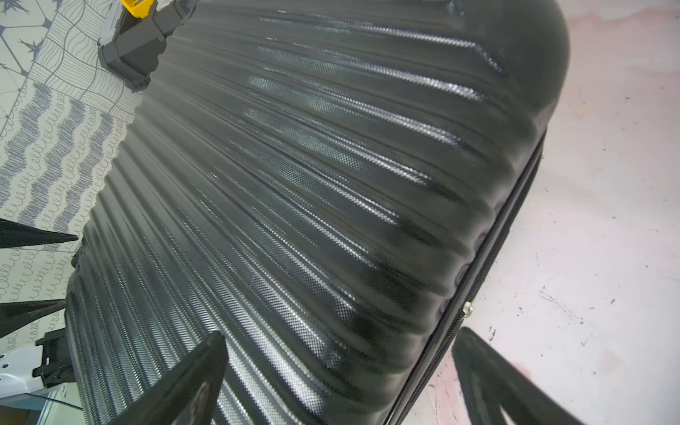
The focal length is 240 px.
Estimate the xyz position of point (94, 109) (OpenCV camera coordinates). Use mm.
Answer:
(-619, -239, 608)

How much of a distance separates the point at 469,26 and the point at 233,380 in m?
0.198

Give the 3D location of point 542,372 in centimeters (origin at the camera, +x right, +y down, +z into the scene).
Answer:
(19.8, 14.6, 22.9)

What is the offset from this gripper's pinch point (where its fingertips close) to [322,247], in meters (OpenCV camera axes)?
(-0.008, -0.033, 0.025)

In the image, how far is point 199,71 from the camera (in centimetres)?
19.9

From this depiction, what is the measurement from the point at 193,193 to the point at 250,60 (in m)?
0.096

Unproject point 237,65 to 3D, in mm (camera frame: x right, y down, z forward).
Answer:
(-72, -97, 172)

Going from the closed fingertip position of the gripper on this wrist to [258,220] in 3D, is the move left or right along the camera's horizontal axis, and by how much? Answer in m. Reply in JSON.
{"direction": "left", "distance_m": 0.046}

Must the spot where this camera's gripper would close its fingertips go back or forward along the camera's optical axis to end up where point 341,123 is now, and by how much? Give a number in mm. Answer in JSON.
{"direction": "forward", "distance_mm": 24}

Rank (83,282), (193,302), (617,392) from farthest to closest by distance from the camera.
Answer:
(83,282) → (617,392) → (193,302)

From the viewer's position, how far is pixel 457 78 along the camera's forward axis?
96 millimetres

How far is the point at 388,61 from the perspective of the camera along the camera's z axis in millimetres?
110

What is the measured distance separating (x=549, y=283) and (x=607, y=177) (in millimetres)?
114

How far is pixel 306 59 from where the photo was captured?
0.451 feet

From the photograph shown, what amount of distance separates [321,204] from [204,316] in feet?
0.353

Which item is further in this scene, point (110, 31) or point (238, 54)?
point (110, 31)

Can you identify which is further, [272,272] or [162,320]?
[162,320]

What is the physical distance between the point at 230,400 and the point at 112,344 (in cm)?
14.4

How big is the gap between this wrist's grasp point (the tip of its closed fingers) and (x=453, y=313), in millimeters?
85

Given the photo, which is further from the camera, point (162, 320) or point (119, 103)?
point (119, 103)

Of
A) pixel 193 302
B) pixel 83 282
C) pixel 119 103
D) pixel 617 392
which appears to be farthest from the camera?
pixel 119 103

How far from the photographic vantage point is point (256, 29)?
0.168 metres

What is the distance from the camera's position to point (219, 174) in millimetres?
161

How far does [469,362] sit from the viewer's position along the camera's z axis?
0.085 metres

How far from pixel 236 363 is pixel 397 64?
0.169 meters

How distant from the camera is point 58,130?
0.573 metres

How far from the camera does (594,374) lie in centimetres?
21.3
